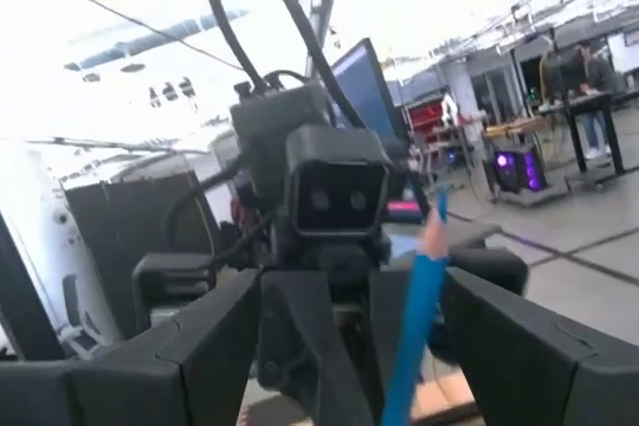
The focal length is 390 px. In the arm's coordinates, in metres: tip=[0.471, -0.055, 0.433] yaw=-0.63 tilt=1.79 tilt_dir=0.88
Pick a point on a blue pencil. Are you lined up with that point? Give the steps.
Blue pencil: at (417, 322)
Spot straight below the gripper: (379, 392)
Error right in the picture ≈ 0.014 m
Error up in the picture ≈ -0.012 m (as if seen from straight overhead; perspective puts the point's pixel above the landing spot)
Picture right, in the arm's axes = (cos(yaw), sin(yaw)) = (cos(-0.63), sin(-0.63)) = (0.808, -0.589)
Picture up, in the arm's axes = (-sin(yaw), cos(yaw)) = (0.589, 0.808)
Move = error right × picture right + error up × picture up = 0.014 × (0.808, -0.589) + (-0.012) × (0.589, 0.808) = (0.004, -0.018) m
Goal = tip + move = (0.471, -0.055) + (0.004, -0.018) = (0.475, -0.073) m
Length of the move = √(0.004² + (-0.018)²) = 0.018 m
Lined up (within 0.02 m)? 0.018 < 0.02, so yes
